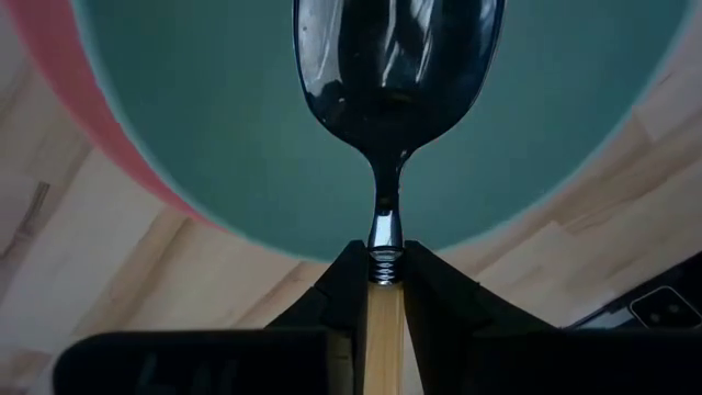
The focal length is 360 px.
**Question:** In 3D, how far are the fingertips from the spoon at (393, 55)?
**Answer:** roughly 0.059 m

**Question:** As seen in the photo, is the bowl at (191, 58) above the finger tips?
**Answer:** Yes.

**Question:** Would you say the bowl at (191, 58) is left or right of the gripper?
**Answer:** Going by the photo, left.

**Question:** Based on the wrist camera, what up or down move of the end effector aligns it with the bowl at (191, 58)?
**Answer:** 0.059 m up relative to the gripper axis.

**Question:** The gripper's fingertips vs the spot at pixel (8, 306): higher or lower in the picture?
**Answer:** In the picture, the gripper's fingertips appear higher than the spot at pixel (8, 306).

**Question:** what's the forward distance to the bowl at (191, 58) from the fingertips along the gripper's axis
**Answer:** 0.016 m from the fingertips.

